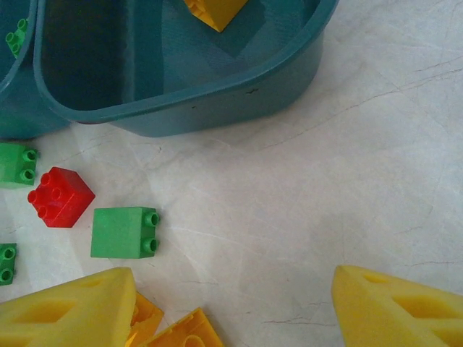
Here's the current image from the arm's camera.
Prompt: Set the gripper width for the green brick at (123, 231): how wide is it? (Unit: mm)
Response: About 41 millimetres.

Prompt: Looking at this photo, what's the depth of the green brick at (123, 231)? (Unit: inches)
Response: About 6.9 inches.

